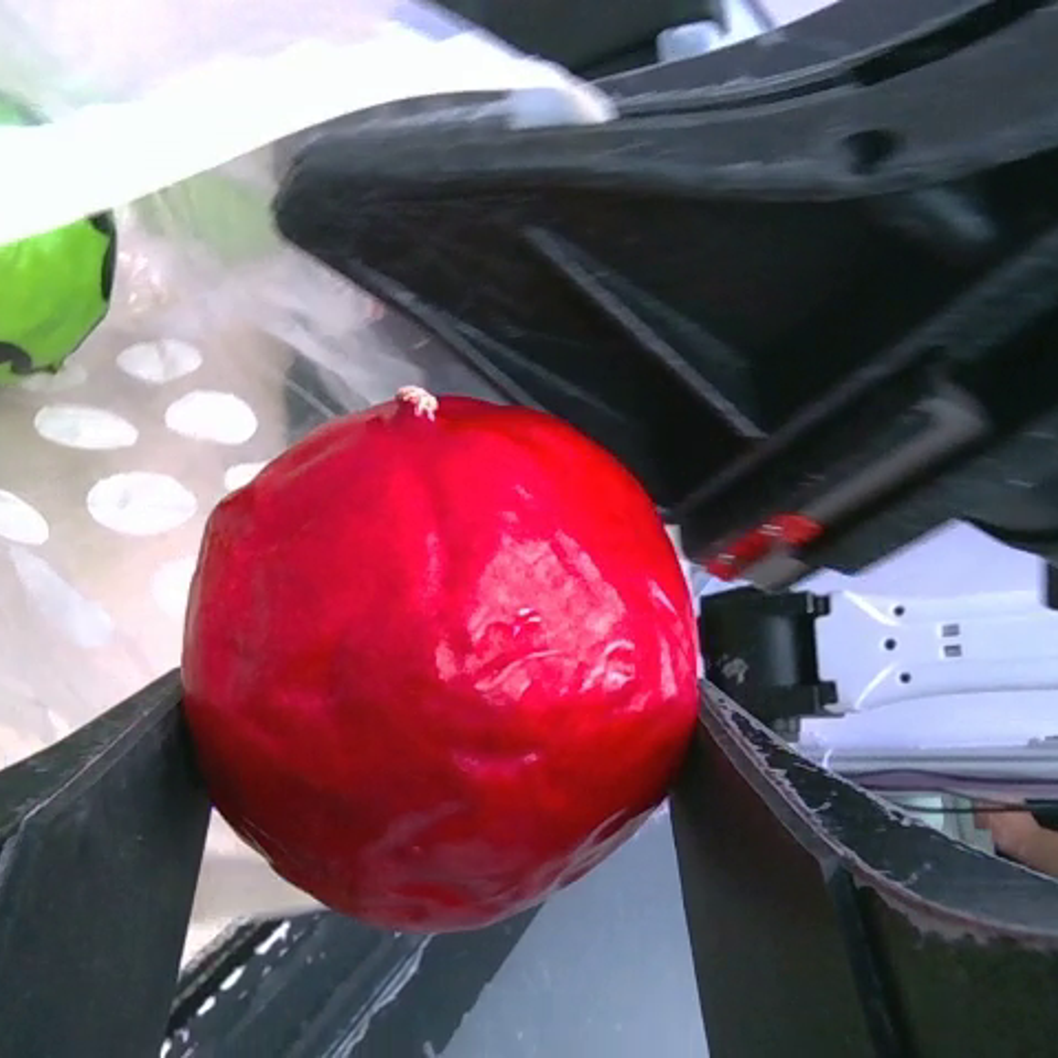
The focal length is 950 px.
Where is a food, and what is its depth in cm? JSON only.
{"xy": [437, 649], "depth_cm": 10.4}
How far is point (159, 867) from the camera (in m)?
0.11
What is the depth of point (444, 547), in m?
0.11
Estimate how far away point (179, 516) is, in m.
0.36
